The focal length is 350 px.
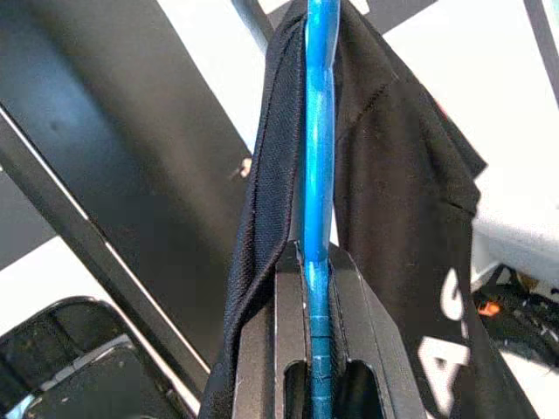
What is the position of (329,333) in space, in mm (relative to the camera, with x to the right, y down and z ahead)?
(11, 28, 77)

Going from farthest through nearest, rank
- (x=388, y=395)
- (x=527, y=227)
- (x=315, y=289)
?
(x=527, y=227)
(x=315, y=289)
(x=388, y=395)

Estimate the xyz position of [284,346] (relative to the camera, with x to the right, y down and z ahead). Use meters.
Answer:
(0.001, 0.026, 0.066)

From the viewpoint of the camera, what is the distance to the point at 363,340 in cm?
7.1

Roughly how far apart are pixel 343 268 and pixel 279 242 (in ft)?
0.061

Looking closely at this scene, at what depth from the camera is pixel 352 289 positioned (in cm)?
8.5

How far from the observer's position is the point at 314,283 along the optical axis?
90 mm

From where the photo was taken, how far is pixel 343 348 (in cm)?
6.9

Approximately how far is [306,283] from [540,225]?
1085 millimetres

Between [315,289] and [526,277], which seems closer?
[315,289]

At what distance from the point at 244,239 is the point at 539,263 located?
42.56 inches

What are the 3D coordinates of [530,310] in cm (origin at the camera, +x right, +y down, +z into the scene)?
(71.7, 29.3, 99.2)

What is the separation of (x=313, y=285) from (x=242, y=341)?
0.96 inches

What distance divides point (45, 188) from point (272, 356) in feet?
3.712

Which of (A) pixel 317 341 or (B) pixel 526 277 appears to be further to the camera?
(B) pixel 526 277

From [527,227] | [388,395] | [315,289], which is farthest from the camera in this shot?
[527,227]

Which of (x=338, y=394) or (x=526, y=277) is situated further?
(x=526, y=277)

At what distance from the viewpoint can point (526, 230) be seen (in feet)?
3.072

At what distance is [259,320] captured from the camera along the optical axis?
0.074 m

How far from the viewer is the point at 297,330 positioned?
0.069 meters

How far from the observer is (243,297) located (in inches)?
3.28

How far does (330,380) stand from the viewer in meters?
0.071

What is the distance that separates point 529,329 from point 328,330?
1.144 m
